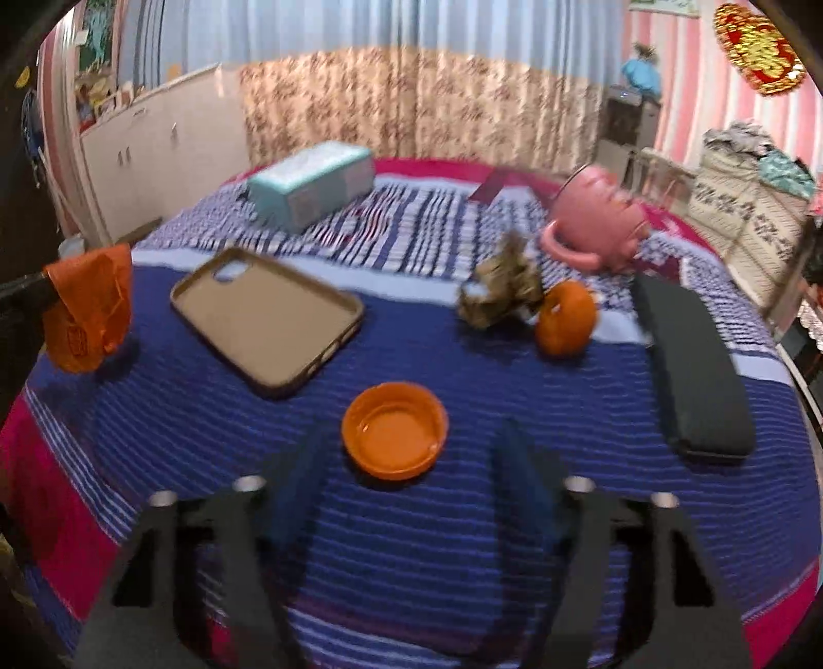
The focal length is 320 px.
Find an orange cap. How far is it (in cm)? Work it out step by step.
Location: (395, 429)
Edge pixels: (340, 432), (448, 432)
Apparent span = 448 − 340 = 108 px
Actual span ≈ 4.1 cm
Distance = focal length × actual span ÷ apparent span = 320 × 4.1 ÷ 108 = 12.1 cm
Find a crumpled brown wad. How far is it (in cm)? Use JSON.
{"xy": [501, 288], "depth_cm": 15.6}
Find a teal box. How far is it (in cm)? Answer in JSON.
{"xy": [313, 185], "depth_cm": 23.7}
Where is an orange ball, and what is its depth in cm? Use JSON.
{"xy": [566, 319], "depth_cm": 14.7}
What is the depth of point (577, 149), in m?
2.105
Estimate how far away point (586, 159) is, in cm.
216.6
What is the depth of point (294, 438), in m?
0.124
